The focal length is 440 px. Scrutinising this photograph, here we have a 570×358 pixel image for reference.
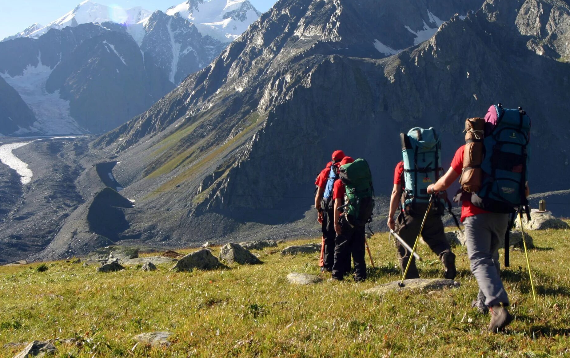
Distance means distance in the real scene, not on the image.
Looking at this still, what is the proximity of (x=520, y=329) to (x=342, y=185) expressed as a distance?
5424 mm

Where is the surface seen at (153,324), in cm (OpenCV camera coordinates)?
(-210, 233, 703)

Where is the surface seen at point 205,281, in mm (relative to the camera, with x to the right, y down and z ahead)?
(-2005, 2583, 11111)

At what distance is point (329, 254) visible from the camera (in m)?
12.1

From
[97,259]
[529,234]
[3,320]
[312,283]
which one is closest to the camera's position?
[3,320]

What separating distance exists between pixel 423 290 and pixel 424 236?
2379 millimetres

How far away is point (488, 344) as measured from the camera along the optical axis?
5383 mm

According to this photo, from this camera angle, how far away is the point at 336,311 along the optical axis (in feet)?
22.7

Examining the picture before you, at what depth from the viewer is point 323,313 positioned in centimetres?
683

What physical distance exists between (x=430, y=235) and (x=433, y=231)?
0.38ft

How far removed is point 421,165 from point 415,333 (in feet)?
14.2

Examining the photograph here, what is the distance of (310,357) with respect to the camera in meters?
5.29

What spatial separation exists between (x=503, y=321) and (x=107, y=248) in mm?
39176

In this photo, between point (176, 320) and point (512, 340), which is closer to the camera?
point (512, 340)

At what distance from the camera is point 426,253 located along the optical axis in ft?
44.9

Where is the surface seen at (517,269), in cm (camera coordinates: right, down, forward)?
(519, 202, 979)

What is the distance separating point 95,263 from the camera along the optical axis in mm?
23446

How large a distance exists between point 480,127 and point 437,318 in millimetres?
2804

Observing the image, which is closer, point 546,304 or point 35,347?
point 35,347

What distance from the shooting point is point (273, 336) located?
5.90 meters

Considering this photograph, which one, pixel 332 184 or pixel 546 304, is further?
pixel 332 184

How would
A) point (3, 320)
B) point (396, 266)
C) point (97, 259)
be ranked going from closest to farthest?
1. point (3, 320)
2. point (396, 266)
3. point (97, 259)

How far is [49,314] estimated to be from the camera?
843cm
